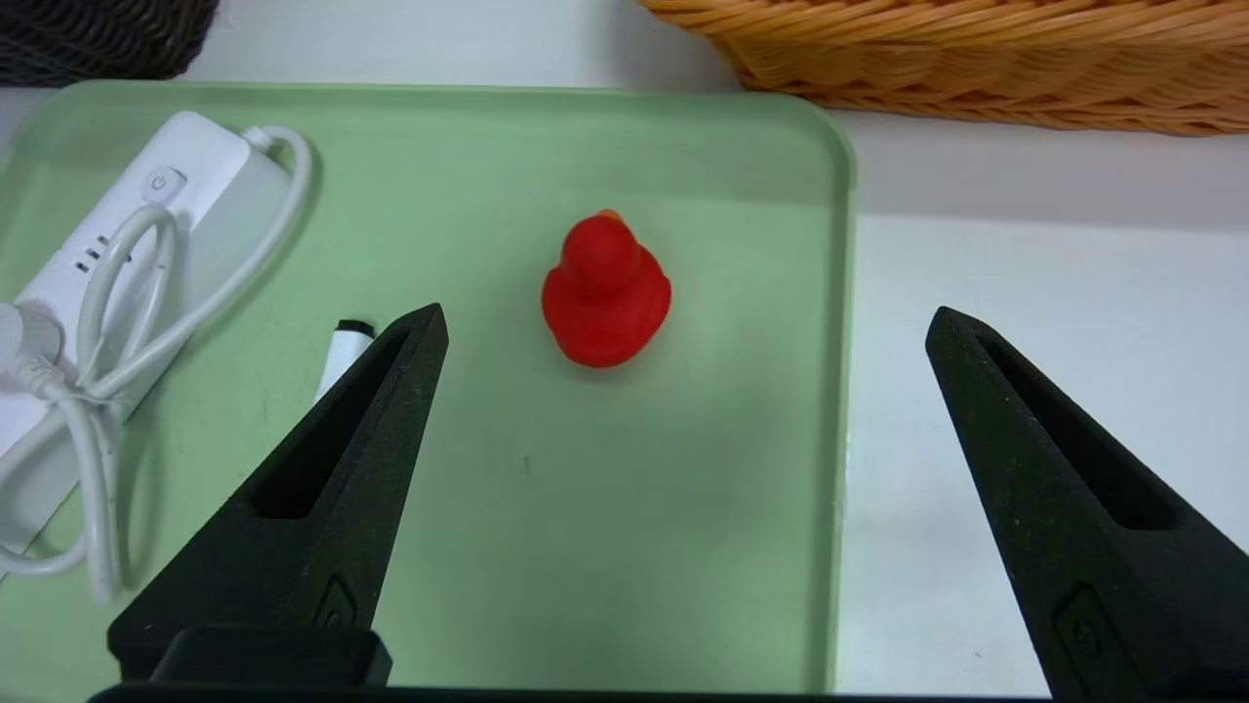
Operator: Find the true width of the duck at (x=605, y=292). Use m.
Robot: 0.04 m.
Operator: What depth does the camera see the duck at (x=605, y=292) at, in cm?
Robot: 21 cm.
